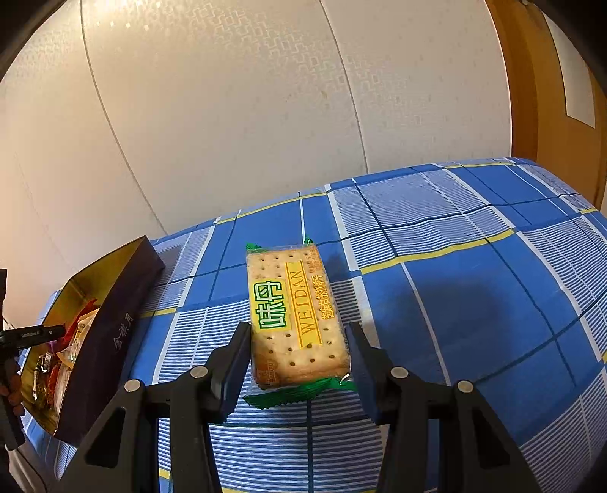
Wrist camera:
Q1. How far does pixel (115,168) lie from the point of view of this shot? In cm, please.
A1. roughly 31.2 centimeters

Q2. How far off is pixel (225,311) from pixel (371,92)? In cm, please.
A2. roughly 35.5 centimeters

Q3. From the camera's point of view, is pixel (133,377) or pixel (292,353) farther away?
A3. pixel (133,377)

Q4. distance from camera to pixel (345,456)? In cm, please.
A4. roughly 8.8 centimeters

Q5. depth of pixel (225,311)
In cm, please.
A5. roughly 19.4 centimeters

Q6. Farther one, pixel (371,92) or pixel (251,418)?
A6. pixel (371,92)

